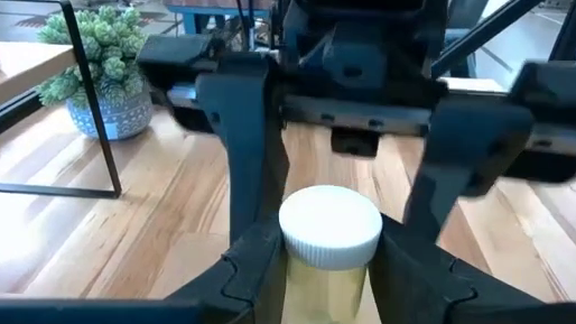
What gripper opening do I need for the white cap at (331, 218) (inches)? 1.0 inches
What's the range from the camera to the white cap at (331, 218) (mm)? 95 millimetres
